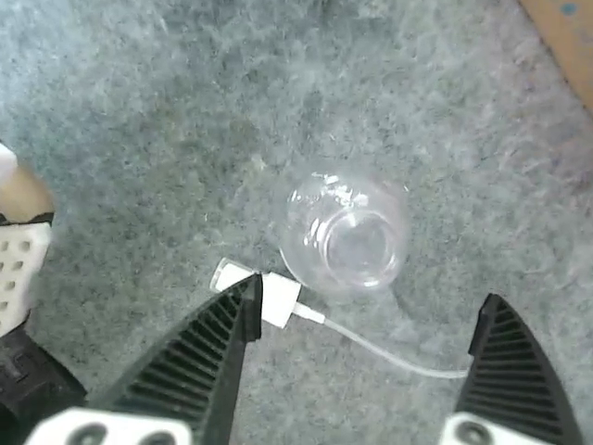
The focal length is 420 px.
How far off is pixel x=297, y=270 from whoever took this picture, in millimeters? About 210 millimeters
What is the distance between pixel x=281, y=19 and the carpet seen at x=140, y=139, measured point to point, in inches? About 3.5 inches
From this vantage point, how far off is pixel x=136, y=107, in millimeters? About 200 millimeters
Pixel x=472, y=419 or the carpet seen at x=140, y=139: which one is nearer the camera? Pixel x=472, y=419
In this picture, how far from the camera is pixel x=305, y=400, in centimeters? About 22.5 centimeters
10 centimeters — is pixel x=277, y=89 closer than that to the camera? No
